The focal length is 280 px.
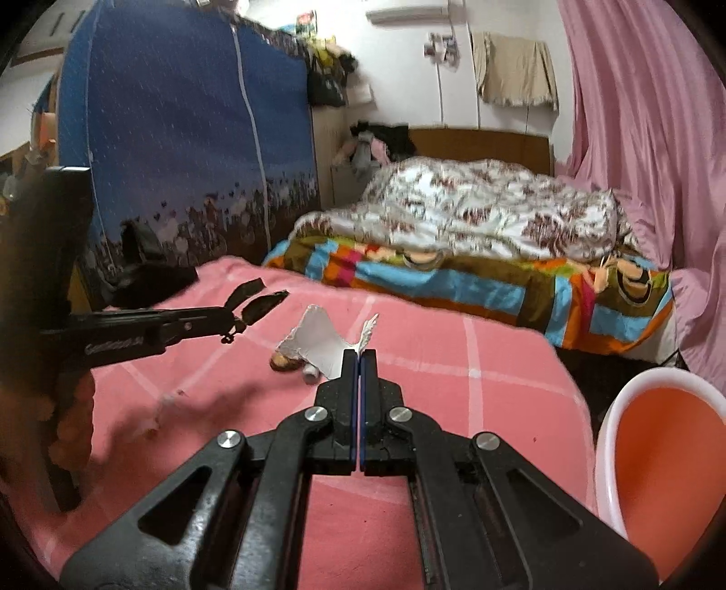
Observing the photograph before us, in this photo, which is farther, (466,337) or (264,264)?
(264,264)

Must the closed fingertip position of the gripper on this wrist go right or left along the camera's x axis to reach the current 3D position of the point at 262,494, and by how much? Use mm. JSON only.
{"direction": "left", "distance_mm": 22}

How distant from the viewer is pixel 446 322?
0.26m

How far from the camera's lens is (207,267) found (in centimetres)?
42.3

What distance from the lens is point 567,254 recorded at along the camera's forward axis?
0.60 meters

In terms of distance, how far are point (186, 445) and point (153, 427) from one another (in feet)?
0.12

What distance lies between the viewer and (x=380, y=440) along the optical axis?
73mm

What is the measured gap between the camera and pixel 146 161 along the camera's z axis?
0.67m

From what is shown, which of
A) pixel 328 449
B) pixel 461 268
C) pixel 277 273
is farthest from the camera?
pixel 461 268

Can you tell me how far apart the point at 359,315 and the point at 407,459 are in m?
0.21

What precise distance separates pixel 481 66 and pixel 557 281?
7.597 feet

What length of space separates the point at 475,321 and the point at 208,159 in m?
1.12

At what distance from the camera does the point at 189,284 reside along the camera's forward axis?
372mm

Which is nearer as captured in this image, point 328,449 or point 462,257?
point 328,449

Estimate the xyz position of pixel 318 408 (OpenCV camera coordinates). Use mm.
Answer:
(-12, 38, 82)

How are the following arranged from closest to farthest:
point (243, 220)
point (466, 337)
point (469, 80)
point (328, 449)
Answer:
point (328, 449)
point (466, 337)
point (243, 220)
point (469, 80)

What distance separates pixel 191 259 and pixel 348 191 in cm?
151.9

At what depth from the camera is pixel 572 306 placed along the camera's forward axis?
17.86 inches

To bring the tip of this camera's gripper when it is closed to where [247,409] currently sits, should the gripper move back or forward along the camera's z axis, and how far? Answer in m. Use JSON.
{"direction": "forward", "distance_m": 0.036}

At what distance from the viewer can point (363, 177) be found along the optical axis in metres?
2.08

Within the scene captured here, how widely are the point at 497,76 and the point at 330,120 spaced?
5.094 feet

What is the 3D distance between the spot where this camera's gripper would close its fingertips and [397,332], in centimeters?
12.1

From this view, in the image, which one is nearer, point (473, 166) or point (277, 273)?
point (277, 273)

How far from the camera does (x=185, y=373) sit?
198 millimetres

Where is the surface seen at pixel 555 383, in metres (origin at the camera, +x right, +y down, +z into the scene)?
(0.165, 0.079, 0.179)

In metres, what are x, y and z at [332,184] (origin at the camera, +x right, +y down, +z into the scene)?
(-0.202, -0.865, 2.195)

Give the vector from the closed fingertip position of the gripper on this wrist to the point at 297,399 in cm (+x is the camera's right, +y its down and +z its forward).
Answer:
(-4.0, 3.7, 4.3)
